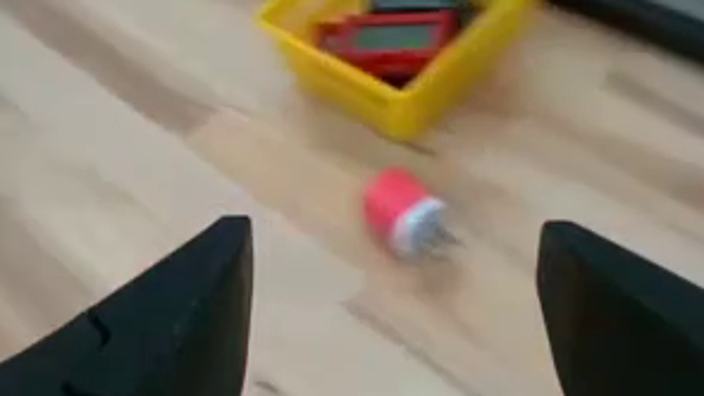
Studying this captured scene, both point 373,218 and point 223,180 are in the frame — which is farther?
point 223,180

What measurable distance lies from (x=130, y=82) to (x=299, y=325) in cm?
21.7

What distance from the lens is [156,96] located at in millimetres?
493

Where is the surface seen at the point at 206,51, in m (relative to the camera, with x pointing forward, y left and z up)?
(0.516, 0.099, 0.100)

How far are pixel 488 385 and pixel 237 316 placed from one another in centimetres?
29.2

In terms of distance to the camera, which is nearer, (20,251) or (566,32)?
(20,251)

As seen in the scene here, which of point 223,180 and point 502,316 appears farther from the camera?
point 223,180

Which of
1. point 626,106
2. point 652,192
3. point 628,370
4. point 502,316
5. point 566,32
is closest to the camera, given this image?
point 628,370

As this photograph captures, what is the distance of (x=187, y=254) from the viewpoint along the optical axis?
91mm

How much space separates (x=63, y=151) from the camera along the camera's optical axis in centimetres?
47.2

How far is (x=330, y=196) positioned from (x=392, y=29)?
106 millimetres

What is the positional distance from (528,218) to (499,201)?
1.8cm

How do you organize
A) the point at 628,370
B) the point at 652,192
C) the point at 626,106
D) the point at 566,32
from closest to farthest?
the point at 628,370
the point at 652,192
the point at 626,106
the point at 566,32

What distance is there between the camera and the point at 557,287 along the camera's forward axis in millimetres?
101

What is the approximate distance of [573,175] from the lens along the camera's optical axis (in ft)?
1.417

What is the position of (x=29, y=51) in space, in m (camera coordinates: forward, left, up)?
(0.531, 0.228, 0.103)

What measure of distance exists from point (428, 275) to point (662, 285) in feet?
1.044

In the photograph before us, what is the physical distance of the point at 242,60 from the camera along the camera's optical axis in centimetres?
50.6

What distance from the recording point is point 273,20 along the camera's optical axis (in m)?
0.451

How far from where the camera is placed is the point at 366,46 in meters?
0.445

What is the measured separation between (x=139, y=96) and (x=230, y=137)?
7.4 centimetres

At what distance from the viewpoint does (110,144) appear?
0.472m

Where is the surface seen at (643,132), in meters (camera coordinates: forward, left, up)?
(0.446, -0.166, 0.038)
